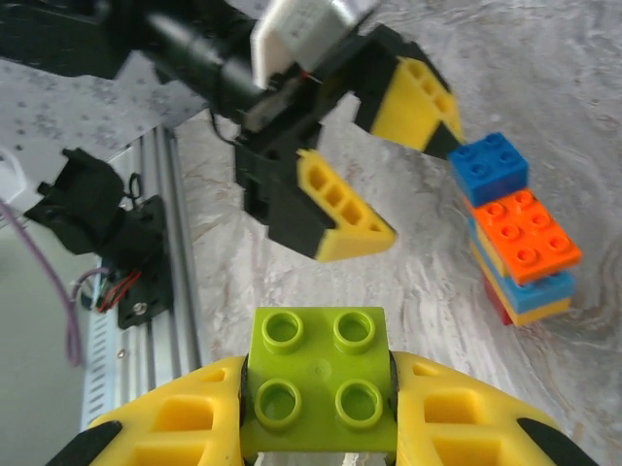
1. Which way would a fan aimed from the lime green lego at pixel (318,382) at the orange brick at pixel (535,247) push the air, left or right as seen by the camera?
Right.
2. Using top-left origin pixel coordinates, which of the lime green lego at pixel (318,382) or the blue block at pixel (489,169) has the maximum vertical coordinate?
The lime green lego.
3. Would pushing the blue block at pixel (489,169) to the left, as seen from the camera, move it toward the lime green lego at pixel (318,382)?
Yes.
